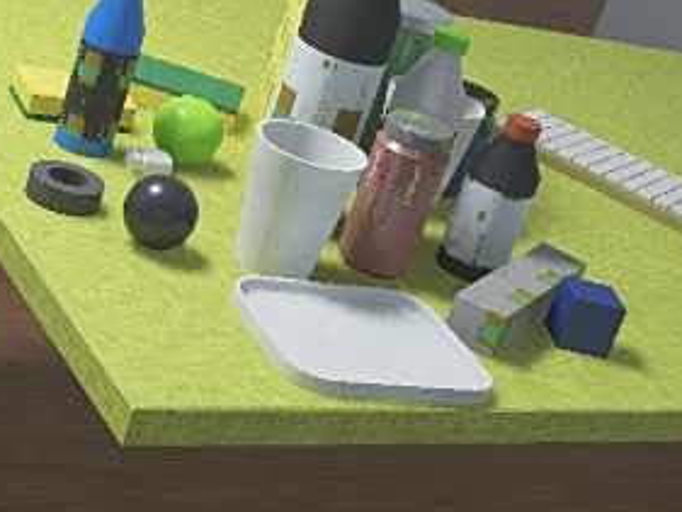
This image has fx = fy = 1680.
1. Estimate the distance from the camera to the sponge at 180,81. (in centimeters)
About 154 cm
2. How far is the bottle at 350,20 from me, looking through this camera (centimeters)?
About 130 cm
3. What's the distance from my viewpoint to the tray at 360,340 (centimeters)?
About 122 cm
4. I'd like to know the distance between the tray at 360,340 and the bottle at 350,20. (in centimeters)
About 26 cm
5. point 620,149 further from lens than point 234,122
Yes
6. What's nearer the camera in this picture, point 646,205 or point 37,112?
Point 37,112
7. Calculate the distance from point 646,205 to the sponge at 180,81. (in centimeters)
About 50 cm
